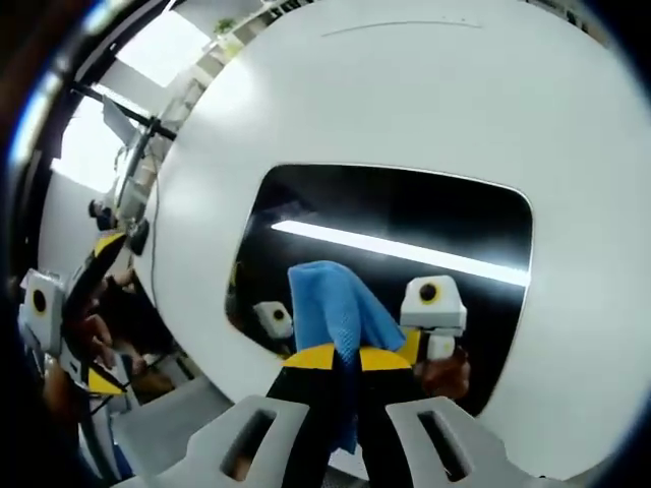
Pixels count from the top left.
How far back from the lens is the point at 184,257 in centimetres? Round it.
That's 25 centimeters.
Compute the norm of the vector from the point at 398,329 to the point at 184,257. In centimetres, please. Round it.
Looks like 29 centimeters.
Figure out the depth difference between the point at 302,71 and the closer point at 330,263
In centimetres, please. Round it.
The point at 302,71 is 11 centimeters farther back.
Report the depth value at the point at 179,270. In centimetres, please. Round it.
I'd say 25 centimeters.
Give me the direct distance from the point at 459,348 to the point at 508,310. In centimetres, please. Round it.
approx 4 centimeters
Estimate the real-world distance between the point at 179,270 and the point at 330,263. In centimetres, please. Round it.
Estimated: 26 centimeters.
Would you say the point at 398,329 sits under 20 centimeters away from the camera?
yes
